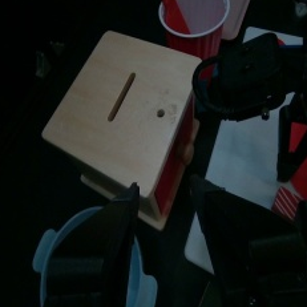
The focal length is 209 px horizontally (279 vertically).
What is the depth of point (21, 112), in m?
0.410
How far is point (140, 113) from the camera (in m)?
0.241
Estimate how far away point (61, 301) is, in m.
0.068
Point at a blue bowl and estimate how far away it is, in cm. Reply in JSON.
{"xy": [44, 251], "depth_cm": 25.7}
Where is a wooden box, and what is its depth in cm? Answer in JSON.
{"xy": [124, 111], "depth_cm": 24.6}
